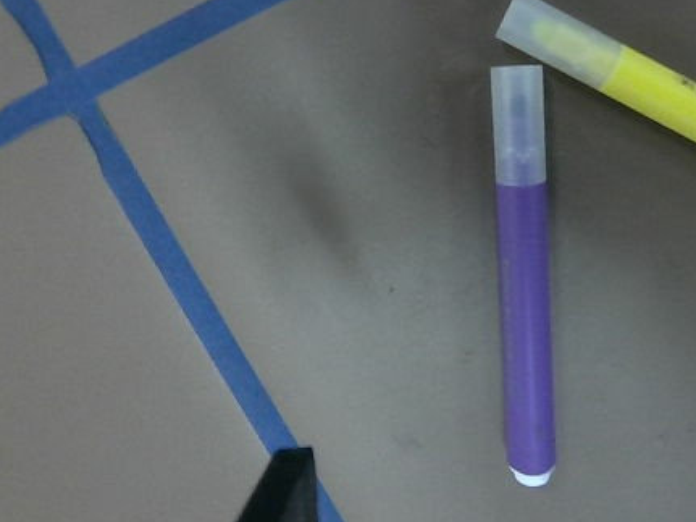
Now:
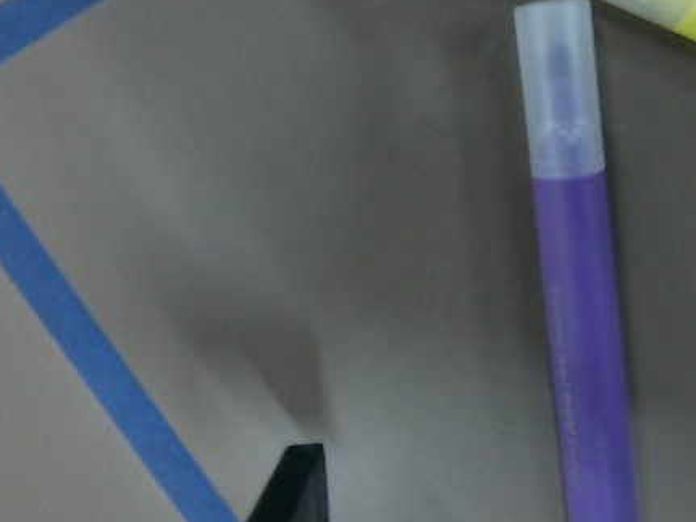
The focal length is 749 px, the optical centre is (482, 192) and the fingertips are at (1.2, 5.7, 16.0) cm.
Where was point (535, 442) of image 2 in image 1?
[485, 367]
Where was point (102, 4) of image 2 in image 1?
[209, 41]
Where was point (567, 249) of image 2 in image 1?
[516, 234]
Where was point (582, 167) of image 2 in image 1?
[529, 179]
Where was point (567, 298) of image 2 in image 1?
[514, 267]
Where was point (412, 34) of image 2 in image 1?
[419, 78]
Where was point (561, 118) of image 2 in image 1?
[517, 145]
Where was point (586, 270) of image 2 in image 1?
[529, 250]
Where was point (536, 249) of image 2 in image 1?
[496, 232]
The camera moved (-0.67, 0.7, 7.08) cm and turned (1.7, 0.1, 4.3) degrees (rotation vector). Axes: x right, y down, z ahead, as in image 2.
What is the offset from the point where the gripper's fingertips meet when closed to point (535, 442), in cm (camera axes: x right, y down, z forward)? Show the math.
In image 1: (485, 367)
Lens distortion: small
Without the rotation = (485, 367) rotated by (-1.7, -0.1, -4.3) degrees = (498, 390)
Disparity in y = 390 − 442 = -52 px
Pixels from centre = 390 − 192 = 198 px
Depth = (focal length × move down − pixels from centre × move ahead) / disparity = (749 × 0.7 − 198 × 7.08) / (-52) = (524.3 − 1401.84) / (-52) = -877.54 / (-52) = 16.9 cm
Right of the camera = (x − centre x) × depth / focal length = (535 − 482) × 16.9 / 749 = 1.2 cm
Down from the camera = (y − centre y) × depth / focal length = (442 − 192) × 16.9 / 749 = 5.6 cm
Offset = (right, down, depth) − fingertips = (1.2, 5.6, 16.9) − (1.2, 5.7, 16.0) = (0.0, -0.1, 0.9) cm
Would the fingertips close on that exact spot? maybe
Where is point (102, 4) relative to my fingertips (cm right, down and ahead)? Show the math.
In image 1: (209, 41)
Lens distortion: small
Without the rotation = (209, 41) rotated by (-1.7, -0.1, -4.3) degrees = (199, 85)
Disparity in x = 199 − 102 = 97 px
Pixels from centre = 199 − 482 = -283 px
Depth = (focal length × move right − pixels from centre × move ahead) / disparity = (749 × (-0.67) − (-283) × 7.08) / 97 = (-501.83 − (-2003.64)) / 97 = 1501.81 / 97 = 15.5 cm
Right of the camera = (x − centre x) × depth / focal length = (102 − 482) × 15.5 / 749 = -7.9 cm
Down from the camera = (y − centre y) × depth / focal length = (4 − 192) × 15.5 / 749 = -3.9 cm
Offset = (right, down, depth) − fingertips = (-7.9, -3.9, 15.5) − (1.2, 5.7, 16.0) = (-9.1, -9.6, -0.5) cm
Would the fingertips close on that exact spot? no
